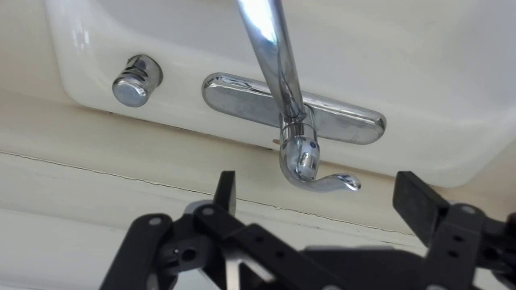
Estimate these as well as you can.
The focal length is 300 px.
**How far from the camera would you say the cap at (137, 82) is? A rough figure will do. Tell me briefly.**
Approximately 34 centimeters.

**Please estimate the real-world length of the cap at (137, 82), taking its longest visible dimension. A rough figure will do. Tell me briefly.**
7 centimeters or so.

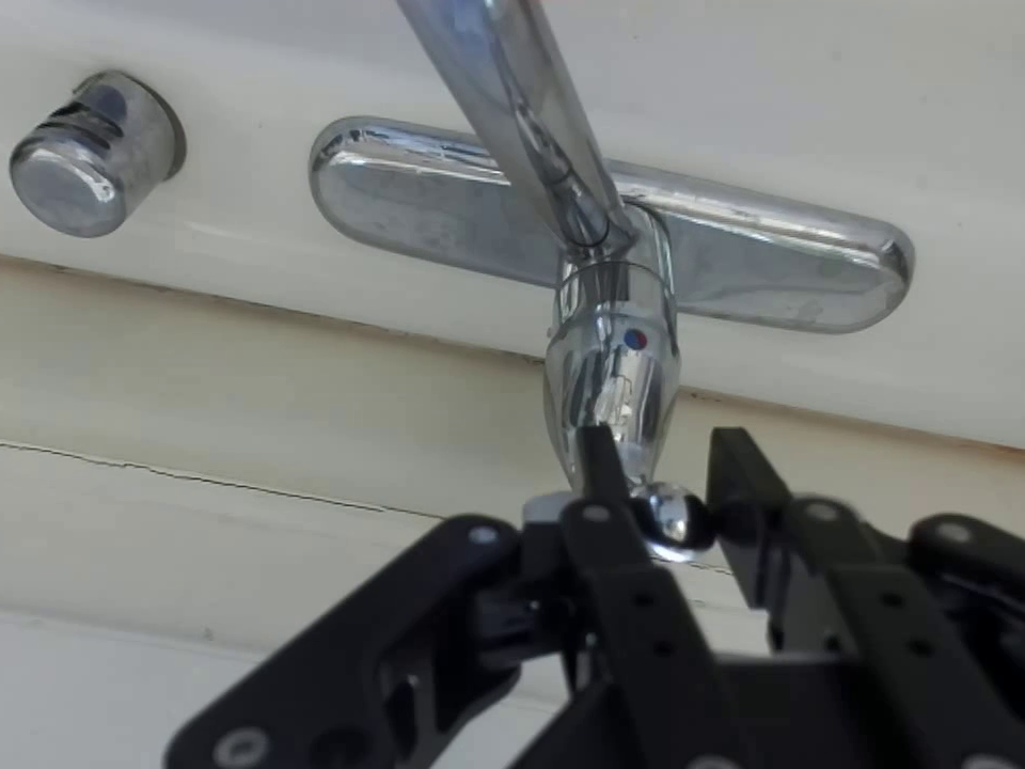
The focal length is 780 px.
**How far from the camera would you say the tap at (619, 357) is? A rough figure will do. Tell me briefly.**
Approximately 25 centimeters.

**Please estimate the real-world length of the chrome knob at (91, 154), taking its longest visible dimension. A rough figure will do. Tell me briefly.**
7 centimeters or so.

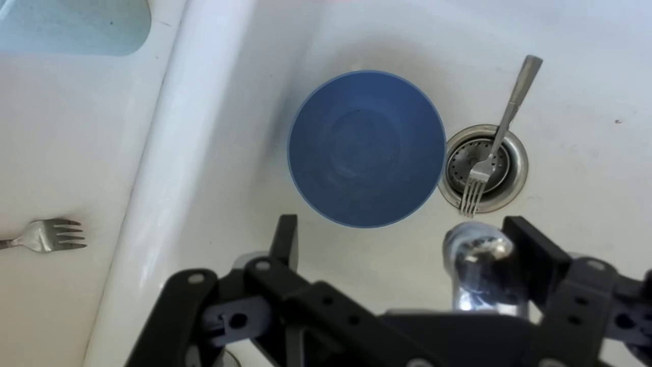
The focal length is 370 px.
**How far from the camera would you say the blue bowl at (367, 148) is? A rough figure will do. Tell me briefly.**
Approximately 46 centimeters.

